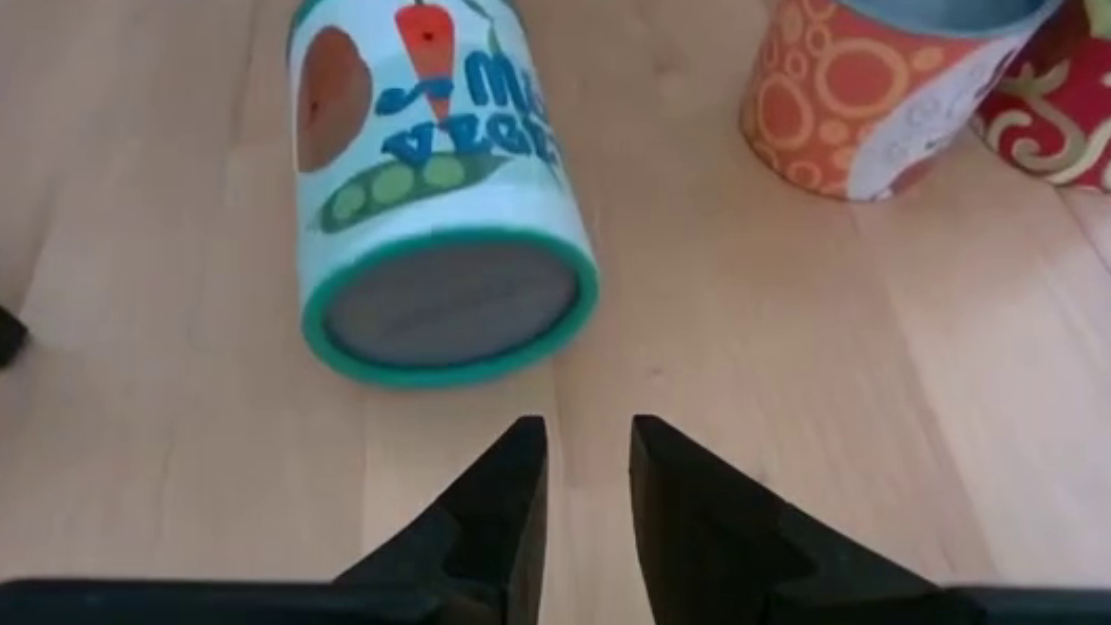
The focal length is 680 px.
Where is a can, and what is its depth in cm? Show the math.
Position in the image: (910, 11)
Endpoints: (775, 13), (987, 88)
Apparent span = √((987 - 775)² + (88 - 13)²) = 225 px
True span ≈ 5.6 cm
Depth = focal length × true span / apparent span = 680 × 5.6 / 225 = 16.9 cm
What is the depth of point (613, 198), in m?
0.20
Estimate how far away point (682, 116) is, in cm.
22.0
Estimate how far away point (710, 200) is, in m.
0.20
